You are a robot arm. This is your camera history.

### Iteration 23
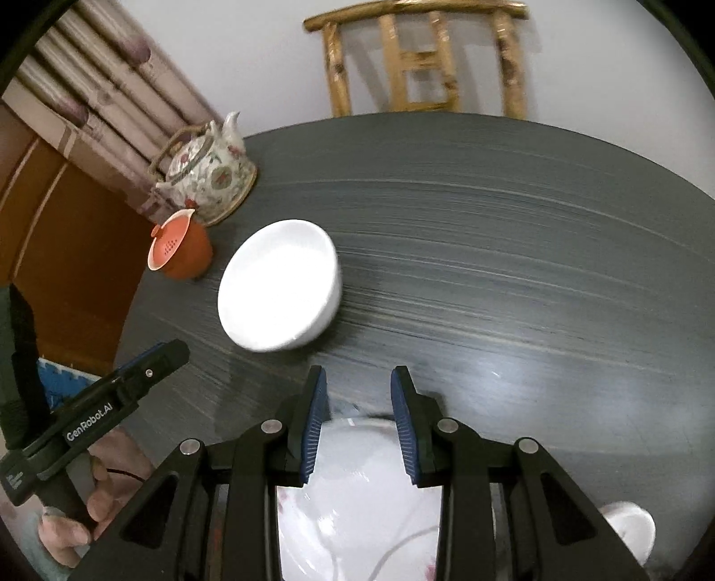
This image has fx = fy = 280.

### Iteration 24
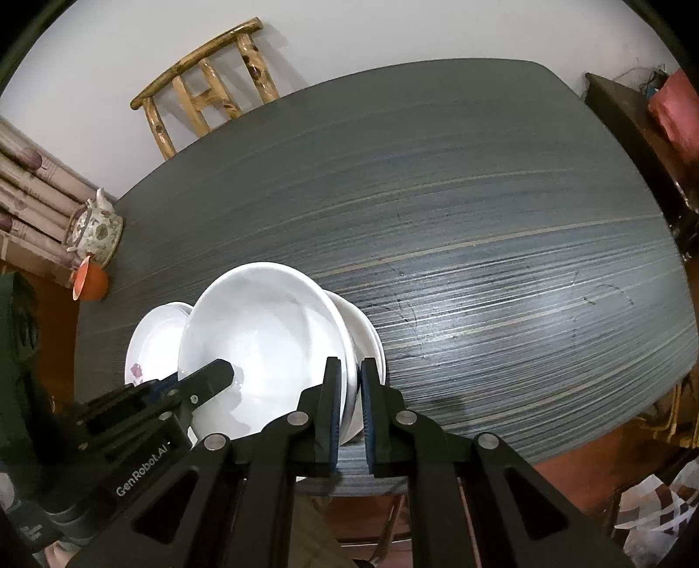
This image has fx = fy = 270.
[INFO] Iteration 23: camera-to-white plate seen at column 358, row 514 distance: 177 mm
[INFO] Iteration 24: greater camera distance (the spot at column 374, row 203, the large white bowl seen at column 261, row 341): The spot at column 374, row 203
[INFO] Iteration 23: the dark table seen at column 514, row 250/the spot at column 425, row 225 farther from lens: The spot at column 425, row 225
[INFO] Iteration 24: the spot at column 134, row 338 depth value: 269 mm
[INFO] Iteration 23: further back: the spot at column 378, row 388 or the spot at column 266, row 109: The spot at column 266, row 109
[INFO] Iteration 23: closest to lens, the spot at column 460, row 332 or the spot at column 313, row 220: The spot at column 460, row 332
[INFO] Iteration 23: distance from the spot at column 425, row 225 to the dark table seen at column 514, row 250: 87 mm
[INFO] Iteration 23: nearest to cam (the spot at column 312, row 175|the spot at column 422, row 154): The spot at column 422, row 154
